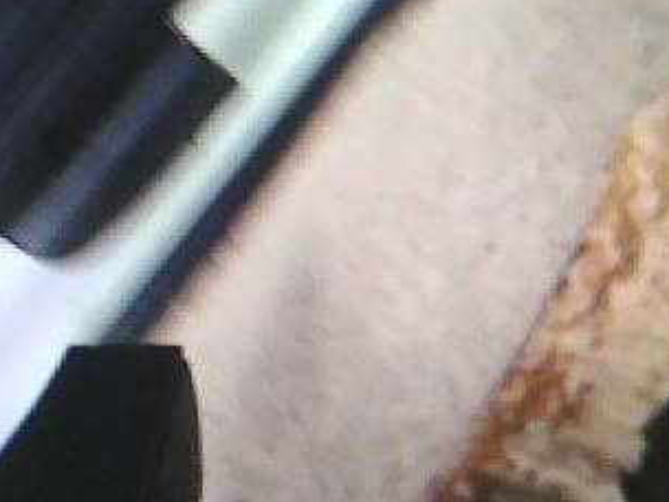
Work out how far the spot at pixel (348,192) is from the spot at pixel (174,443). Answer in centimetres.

They're about 6.4 centimetres apart.

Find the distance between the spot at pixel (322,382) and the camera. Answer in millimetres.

The depth is 153 millimetres.

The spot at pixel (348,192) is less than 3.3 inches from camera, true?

no

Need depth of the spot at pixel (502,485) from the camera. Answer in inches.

3.8 inches or so.

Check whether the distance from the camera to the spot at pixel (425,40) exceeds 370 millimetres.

no

